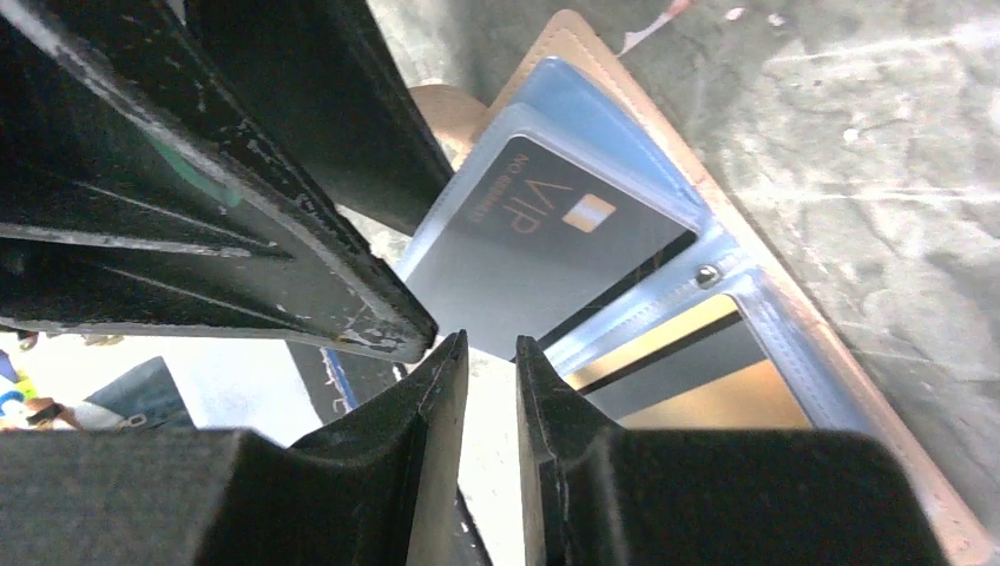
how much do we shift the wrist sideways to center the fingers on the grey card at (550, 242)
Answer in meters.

Looks like 0.016 meters right.

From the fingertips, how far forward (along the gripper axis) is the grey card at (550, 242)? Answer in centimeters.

About 1.1 centimeters.

